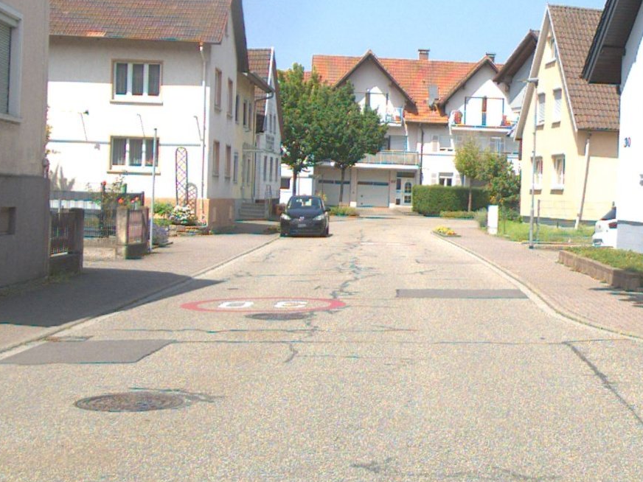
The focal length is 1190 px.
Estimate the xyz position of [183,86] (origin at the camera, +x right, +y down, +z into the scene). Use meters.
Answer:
(-4.71, -5.04, 41.36)

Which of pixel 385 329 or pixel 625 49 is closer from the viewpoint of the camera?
pixel 385 329

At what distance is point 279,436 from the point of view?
7.88m

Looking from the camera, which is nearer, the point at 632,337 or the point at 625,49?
the point at 632,337

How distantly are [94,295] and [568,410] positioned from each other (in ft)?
36.1

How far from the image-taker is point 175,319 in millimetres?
15584

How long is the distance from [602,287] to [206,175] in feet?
77.0

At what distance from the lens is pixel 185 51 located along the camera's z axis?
1627 inches

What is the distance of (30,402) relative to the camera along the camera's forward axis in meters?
9.27

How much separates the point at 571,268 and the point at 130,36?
2090 centimetres

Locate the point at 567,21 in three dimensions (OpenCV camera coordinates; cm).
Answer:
(1074, -916, 5124)

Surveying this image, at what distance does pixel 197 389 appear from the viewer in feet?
32.3

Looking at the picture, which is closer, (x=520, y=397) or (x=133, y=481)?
(x=133, y=481)

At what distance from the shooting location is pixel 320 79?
75.5 metres

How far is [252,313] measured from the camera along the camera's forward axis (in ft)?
53.3

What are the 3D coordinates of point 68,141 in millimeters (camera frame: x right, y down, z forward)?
(-8579, -3264, 41744)

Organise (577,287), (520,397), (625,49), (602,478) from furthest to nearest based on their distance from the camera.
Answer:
(625,49), (577,287), (520,397), (602,478)

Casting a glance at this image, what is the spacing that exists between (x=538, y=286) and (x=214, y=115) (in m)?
23.6

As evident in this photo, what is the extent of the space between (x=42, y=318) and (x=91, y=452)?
8264 millimetres

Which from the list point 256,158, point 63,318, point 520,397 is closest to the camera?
point 520,397

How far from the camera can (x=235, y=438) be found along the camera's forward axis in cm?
785

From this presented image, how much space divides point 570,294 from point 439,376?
29.3 feet

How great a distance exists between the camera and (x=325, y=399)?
9.32 meters
